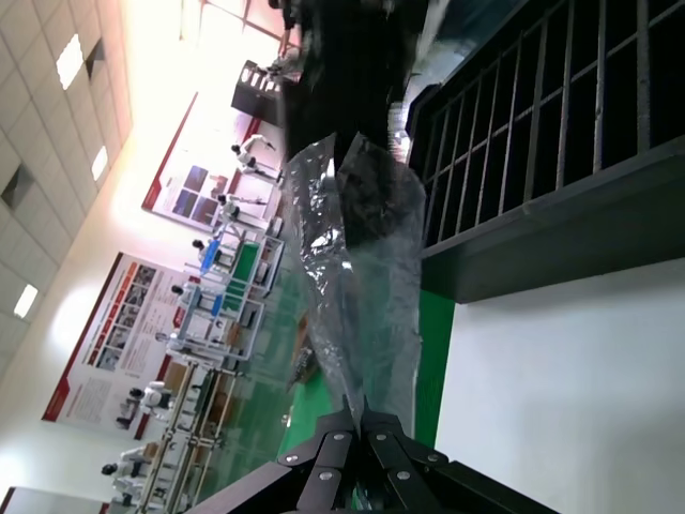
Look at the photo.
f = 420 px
Would you say the surface at (60, 257) is behind the surface at (237, 137), depth-wise, from the camera's view? Format: JSON
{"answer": false}
What's the range from the camera to the surface at (173, 170), in metres? Format: JSON
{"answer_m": 7.71}
Which one's nearer, the surface at (270, 208) or the surface at (154, 401)? Format: JSON
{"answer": "surface at (154, 401)"}
